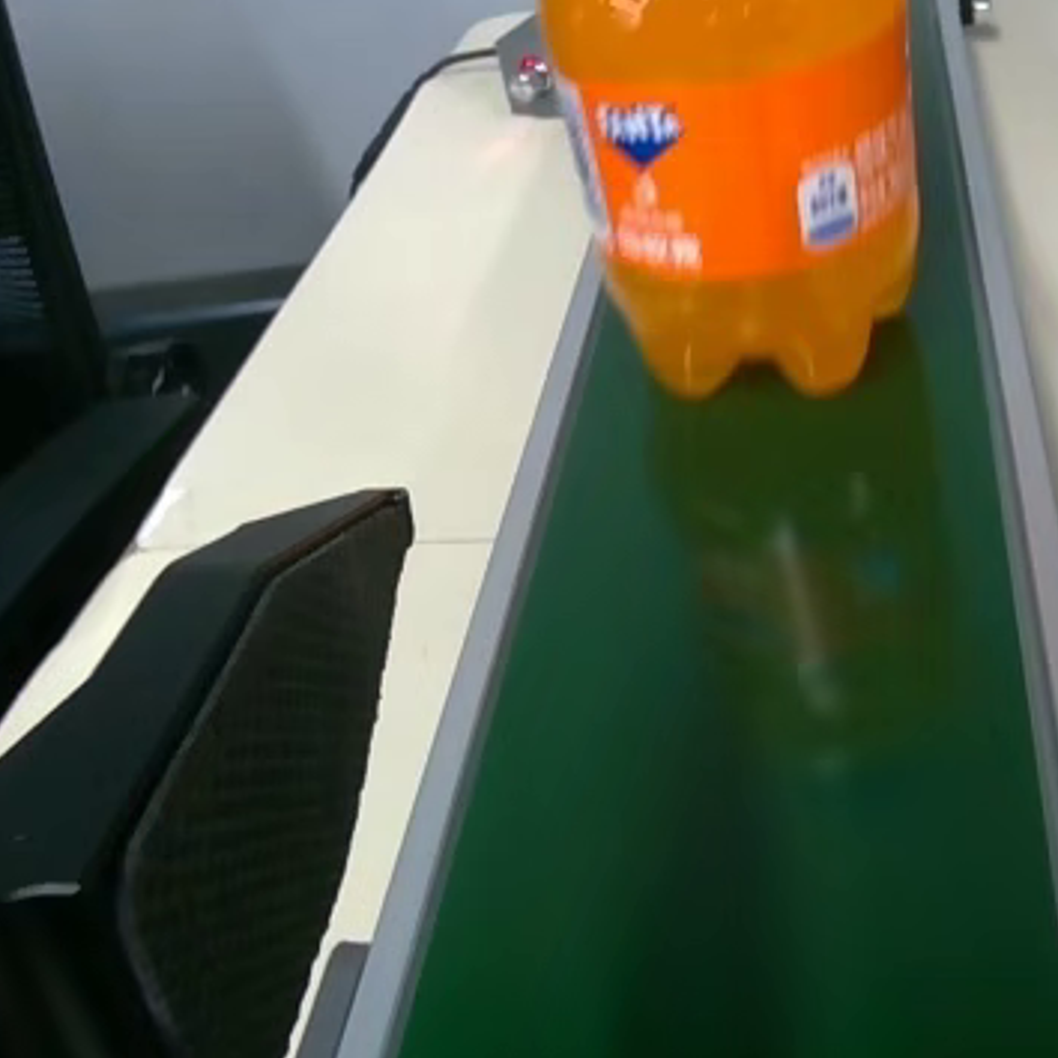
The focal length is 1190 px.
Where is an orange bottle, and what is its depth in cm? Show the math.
Pixel: (718, 55)
Edges: (557, 67), (905, 10)
Apparent size = sqrt((905 - 557)**2 + (67 - 10)**2) = 353 px
True size ~ 6.1 cm
Depth = focal length * true size / apparent size = 1190 * 6.1 / 353 = 20.6 cm
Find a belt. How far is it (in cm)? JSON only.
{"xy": [766, 814], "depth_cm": 15.4}
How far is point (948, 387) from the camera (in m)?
0.213
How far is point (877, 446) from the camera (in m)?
0.205
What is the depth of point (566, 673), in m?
0.179
